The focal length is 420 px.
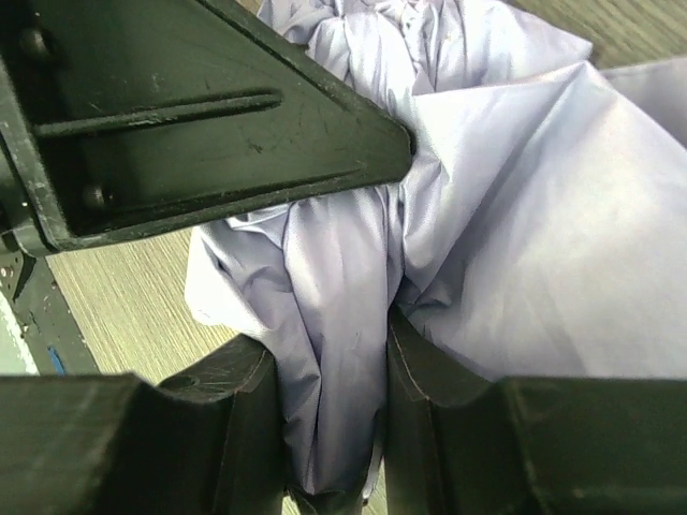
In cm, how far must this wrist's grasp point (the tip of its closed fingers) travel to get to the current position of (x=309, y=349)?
4.5

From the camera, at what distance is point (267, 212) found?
0.110m

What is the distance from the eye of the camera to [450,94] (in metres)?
0.099

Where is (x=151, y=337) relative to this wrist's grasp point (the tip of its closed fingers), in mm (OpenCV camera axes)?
(-120, 33, 115)

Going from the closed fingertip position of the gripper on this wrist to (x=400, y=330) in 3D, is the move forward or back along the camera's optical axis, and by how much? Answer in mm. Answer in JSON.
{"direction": "back", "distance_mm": 38}

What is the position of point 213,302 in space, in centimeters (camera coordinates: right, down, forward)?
(-3.4, 1.2, 11.0)

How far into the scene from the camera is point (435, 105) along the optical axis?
0.101 metres

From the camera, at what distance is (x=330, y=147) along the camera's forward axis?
100 mm

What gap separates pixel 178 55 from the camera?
87 millimetres

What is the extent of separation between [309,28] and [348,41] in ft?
0.048

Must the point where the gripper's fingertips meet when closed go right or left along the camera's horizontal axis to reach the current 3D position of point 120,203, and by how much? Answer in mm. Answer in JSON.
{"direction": "left", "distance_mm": 46}

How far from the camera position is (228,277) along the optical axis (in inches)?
4.17

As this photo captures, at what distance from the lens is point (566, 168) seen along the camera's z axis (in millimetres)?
107

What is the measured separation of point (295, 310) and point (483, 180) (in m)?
0.059

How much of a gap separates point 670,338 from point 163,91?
12.7cm

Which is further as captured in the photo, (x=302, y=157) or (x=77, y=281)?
(x=77, y=281)

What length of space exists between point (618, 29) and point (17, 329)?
50.9 centimetres

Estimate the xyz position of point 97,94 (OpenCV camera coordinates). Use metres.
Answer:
(-0.050, -0.033, 0.084)

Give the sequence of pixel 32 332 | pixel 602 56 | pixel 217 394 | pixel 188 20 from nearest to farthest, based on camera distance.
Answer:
pixel 217 394 < pixel 188 20 < pixel 602 56 < pixel 32 332

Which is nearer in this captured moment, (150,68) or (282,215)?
(150,68)

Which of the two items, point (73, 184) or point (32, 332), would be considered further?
point (32, 332)

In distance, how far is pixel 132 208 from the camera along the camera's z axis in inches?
3.61

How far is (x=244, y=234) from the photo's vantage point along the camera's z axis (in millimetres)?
112

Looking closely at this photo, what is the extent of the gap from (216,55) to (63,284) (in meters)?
0.319

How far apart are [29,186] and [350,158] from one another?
66 mm

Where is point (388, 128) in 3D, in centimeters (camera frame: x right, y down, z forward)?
(1.0, -3.1, 10.2)

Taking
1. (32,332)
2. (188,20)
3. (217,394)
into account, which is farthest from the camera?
(32,332)
